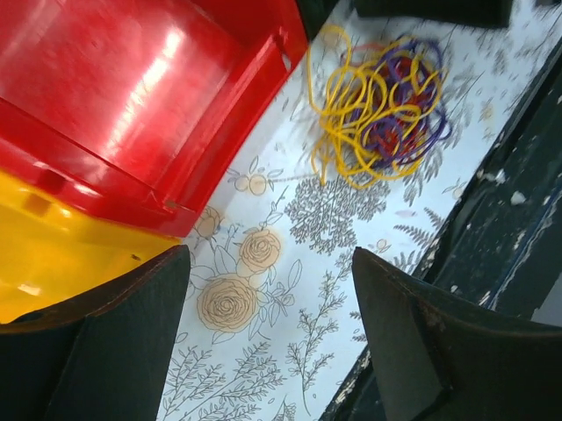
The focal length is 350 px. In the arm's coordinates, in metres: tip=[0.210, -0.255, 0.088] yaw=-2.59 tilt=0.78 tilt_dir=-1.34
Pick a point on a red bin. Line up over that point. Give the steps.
Red bin: pixel (132, 96)
Spot straight below the gripper: (239, 226)
Offset right in the picture ≈ -0.059 m
Offset up in the picture ≈ 0.075 m
Picture right, in the arm's axes = (cos(yaw), sin(yaw)) = (cos(-2.59), sin(-2.59)) = (-0.852, -0.524)
Picture up, in the arm's axes = (-sin(yaw), cos(yaw)) = (0.524, -0.852)
Move = offset right × picture right + offset up × picture up = -0.059 × (-0.852, -0.524) + 0.075 × (0.524, -0.852) = (0.090, -0.033) m
Target = tip + move = (0.210, -0.255) + (0.090, -0.033) = (0.300, -0.288) m
Distance to move = √(0.090² + (-0.033)²) = 0.096 m
Lined up before the move (within 0.02 m)? 0.096 ≥ 0.02, so no
